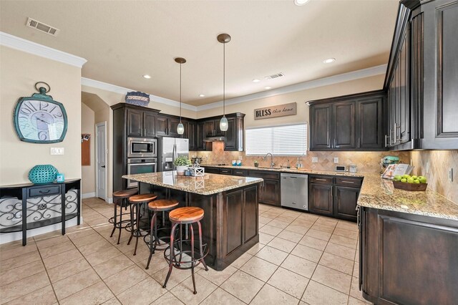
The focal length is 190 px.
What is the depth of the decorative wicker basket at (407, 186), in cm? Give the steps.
Opposite edges: (393, 185), (426, 188)
Actual size ≈ 37.2 cm
Size in pixels = √((426 − 393)² + (188 − 185)²) = 33 px
Distance from the camera = focal length × actual size / size in pixels = 190 × 37.2 / 33 = 214.2 cm
